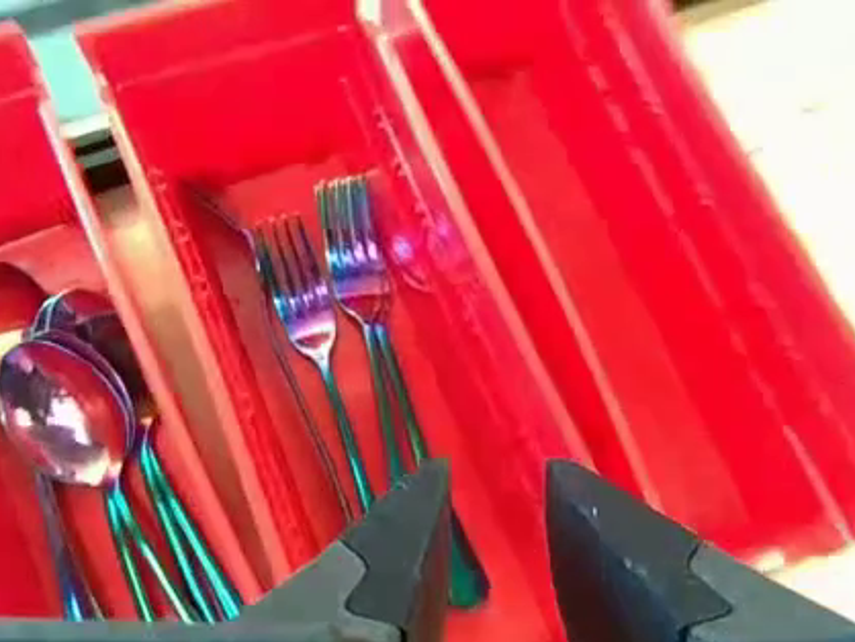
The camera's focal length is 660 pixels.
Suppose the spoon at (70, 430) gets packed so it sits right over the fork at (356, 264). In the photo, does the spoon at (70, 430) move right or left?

Right

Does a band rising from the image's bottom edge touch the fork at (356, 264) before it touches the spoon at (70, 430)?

No

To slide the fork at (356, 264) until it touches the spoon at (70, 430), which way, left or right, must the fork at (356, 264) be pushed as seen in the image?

Left

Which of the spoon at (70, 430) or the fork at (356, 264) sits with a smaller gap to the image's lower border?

The spoon

